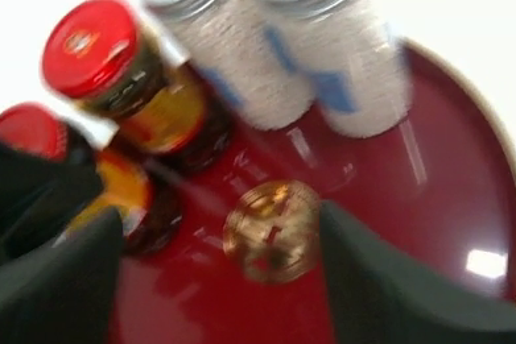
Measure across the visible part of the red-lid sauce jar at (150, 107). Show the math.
Real size ≈ 13.8 cm
Endpoints: (62, 19), (207, 164)
Apparent size = √((207 − 62)² + (164 − 19)²) = 205 px
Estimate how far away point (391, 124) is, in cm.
33.6
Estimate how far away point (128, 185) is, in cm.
32.6
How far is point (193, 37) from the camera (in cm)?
27.7
